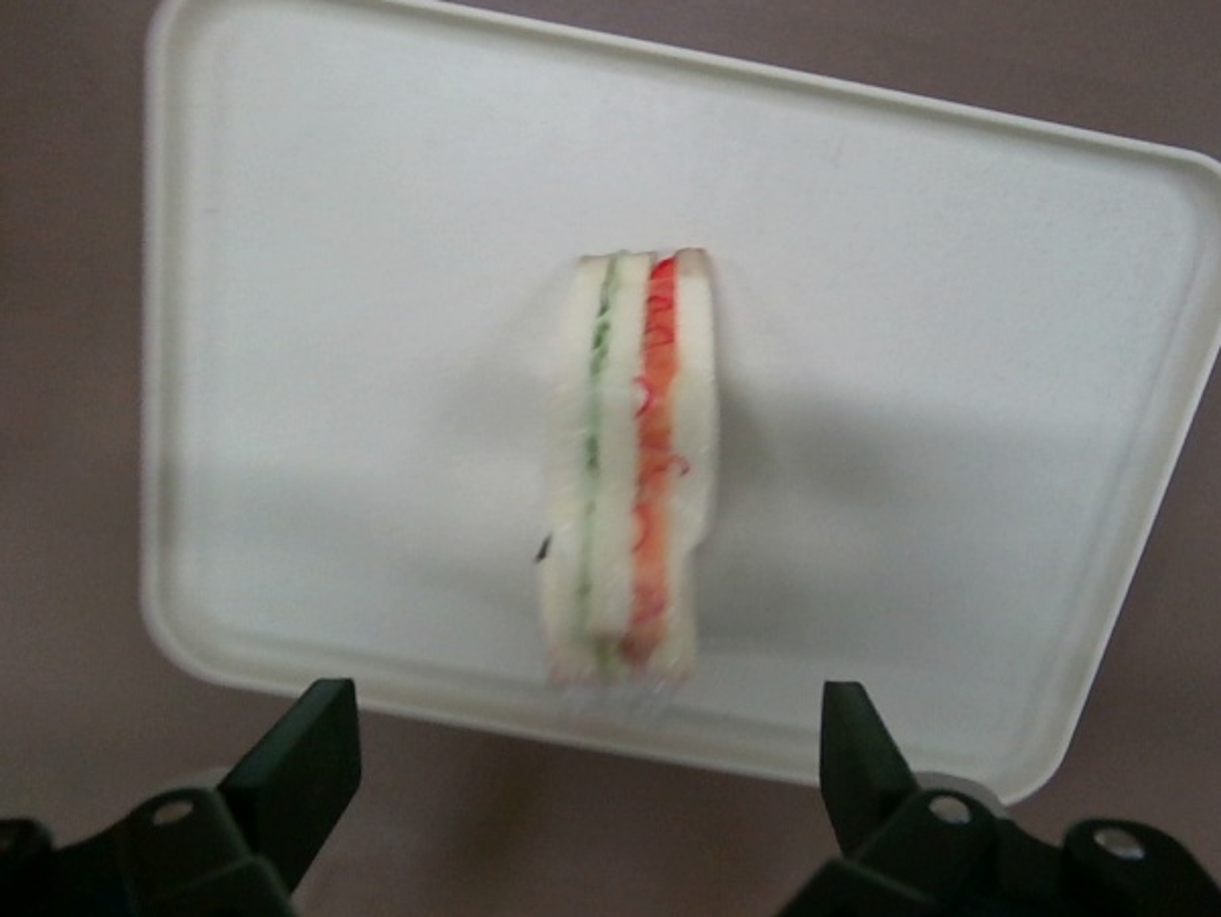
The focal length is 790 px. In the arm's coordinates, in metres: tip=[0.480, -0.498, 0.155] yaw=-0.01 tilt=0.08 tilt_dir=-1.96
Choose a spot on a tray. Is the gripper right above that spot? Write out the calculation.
Tray: pixel (954, 390)
Where the gripper would land: (615, 583)
Gap right in the image ≈ 0.122 m
Gap up in the image ≈ 0.037 m
Image right, in the arm's axes = (cos(yaw), sin(yaw)) = (cos(-0.01), sin(-0.01)) = (1.000, -0.010)
Image up, in the arm's axes = (-sin(yaw), cos(yaw)) = (0.010, 1.000)
Move = gap right × image right + gap up × image up = 0.122 × (1.000, -0.010) + 0.037 × (0.010, 1.000) = (0.122, 0.036) m
Target = tip + move = (0.480, -0.498) + (0.122, 0.036) = (0.602, -0.462) m
Distance to move = √(0.122² + 0.036²) = 0.127 m
Lined up (within 0.02 m)? 0.127 ≥ 0.02, so no
